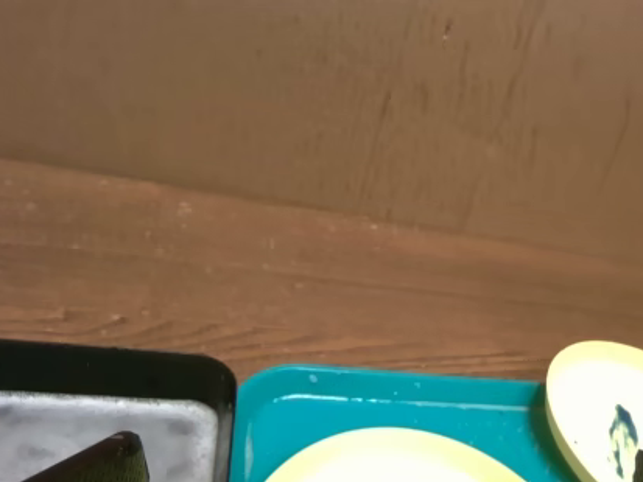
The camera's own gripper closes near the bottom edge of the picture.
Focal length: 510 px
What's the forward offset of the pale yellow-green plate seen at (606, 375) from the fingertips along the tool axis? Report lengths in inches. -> Approx. 10.7 inches.
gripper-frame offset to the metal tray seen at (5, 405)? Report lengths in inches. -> 8.3 inches to the left / 4.3 inches down / 5.7 inches forward.
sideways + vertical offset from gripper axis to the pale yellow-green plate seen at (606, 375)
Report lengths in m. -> 0.179 meters to the right / 0.183 meters down.
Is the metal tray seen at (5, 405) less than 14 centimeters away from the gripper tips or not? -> No.
